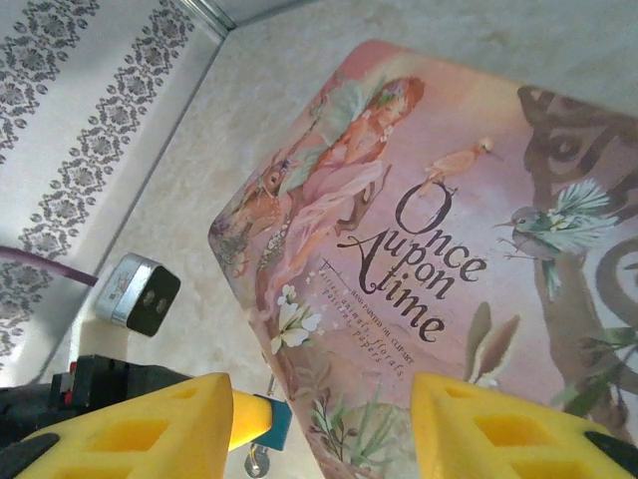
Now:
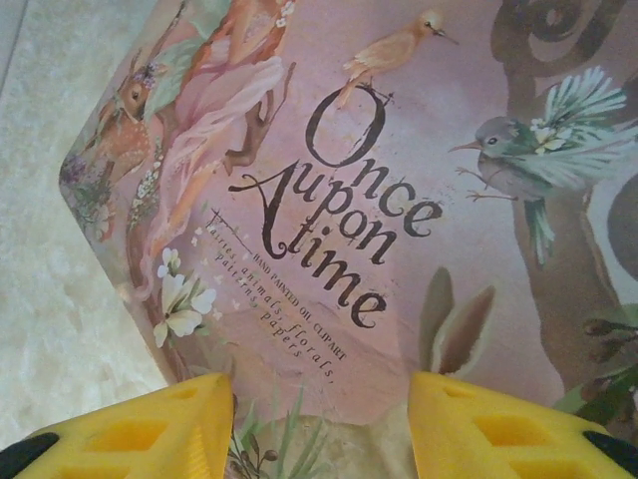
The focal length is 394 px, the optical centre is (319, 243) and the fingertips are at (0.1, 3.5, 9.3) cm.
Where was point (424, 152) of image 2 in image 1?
[476, 226]
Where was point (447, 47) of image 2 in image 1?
[495, 161]
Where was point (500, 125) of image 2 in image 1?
[528, 211]
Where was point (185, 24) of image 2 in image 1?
[316, 135]
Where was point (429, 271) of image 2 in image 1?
[475, 304]
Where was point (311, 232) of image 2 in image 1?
[394, 276]
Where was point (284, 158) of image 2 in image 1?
[379, 226]
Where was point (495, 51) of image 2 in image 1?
[527, 165]
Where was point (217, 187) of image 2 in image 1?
[328, 244]
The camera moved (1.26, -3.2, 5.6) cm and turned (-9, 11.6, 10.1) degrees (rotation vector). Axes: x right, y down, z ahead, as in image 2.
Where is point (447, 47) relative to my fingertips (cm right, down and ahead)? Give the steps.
Same point in image 1: (495, 161)
Lens distortion: too large to triangulate
Estimated depth ≈ 10.7 cm
Right of the camera = (x - centre x) · depth / focal length = (447 - 319) · 10.7 / 394 = 3.5 cm
Down from the camera = (y - centre y) · depth / focal length = (47 - 243) · 10.7 / 394 = -5.3 cm
From the fingertips = (right, down, depth) - fingertips = (3.5, -5.3, 10.7) - (0.1, 3.5, 9.3) = (3.4, -8.8, 1.4) cm
Between the fingers? no
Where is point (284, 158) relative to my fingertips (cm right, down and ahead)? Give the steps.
Same point in image 1: (379, 226)
Lens distortion: small
Without the rotation = (379, 226) rotated by (9, -11.6, -10.1) degrees = (290, 160)
Parallax in x = 290 - 284 = 6 px, too small to triangulate
Estimated depth ≈ 13.2 cm
Right of the camera = (x - centre x) · depth / focal length = (284 - 319) · 13.2 / 394 = -1.2 cm
Down from the camera = (y - centre y) · depth / focal length = (158 - 243) · 13.2 / 394 = -2.8 cm
From the fingertips = (right, down, depth) - fingertips = (-1.2, -2.8, 13.2) - (0.1, 3.5, 9.3) = (-1.3, -6.3, 3.9) cm
Between the fingers? no
